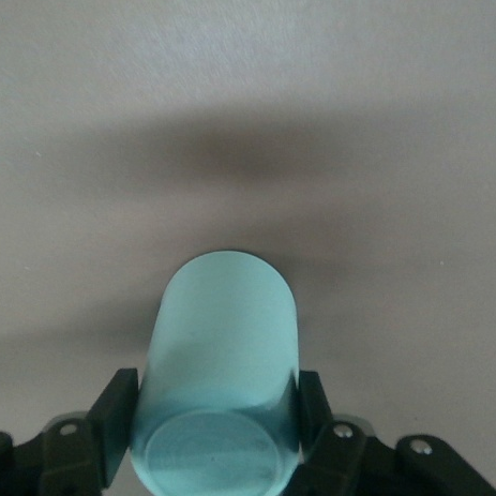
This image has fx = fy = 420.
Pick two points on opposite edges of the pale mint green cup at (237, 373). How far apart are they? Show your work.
Actual size ≈ 5.3 cm
Opposite edges: (145, 373), (297, 373)
Size in pixels = 297 - 145 = 152 px
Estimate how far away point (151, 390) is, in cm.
13.2
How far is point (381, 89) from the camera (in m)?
0.171
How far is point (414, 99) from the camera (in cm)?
17.2
